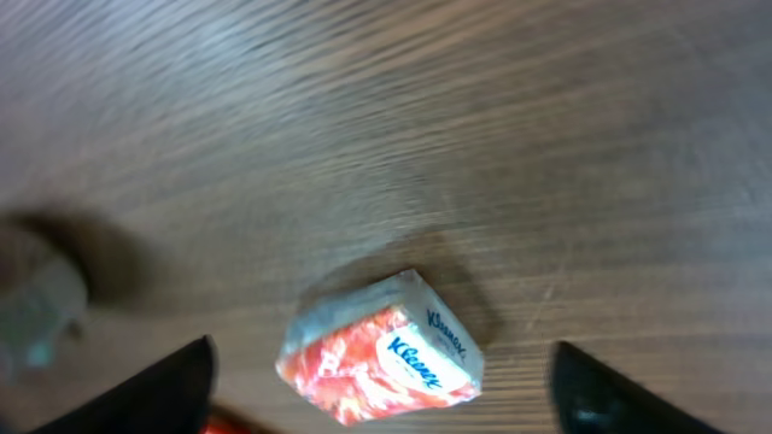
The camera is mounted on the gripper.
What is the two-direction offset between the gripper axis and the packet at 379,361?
It's 0.001 metres left and 0.033 metres down.
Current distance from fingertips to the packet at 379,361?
I'd put it at 0.047 metres.
